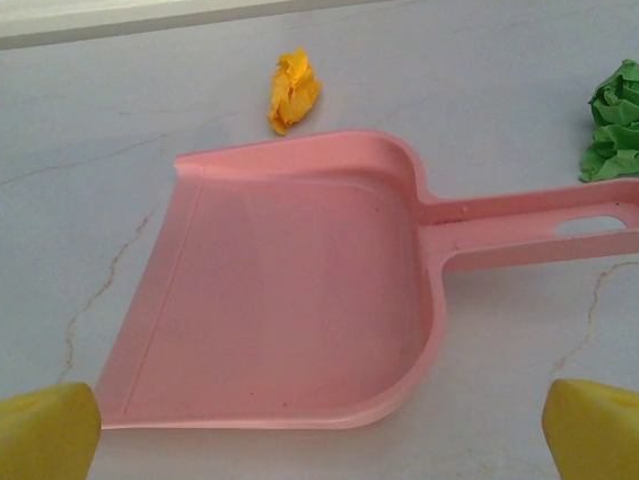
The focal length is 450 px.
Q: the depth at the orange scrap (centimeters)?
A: approx. 26.3 cm
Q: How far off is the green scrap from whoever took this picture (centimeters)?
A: approx. 21.7 cm
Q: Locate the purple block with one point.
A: I can't spot any purple block.
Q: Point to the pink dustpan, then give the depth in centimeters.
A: [289, 285], 19.0 cm
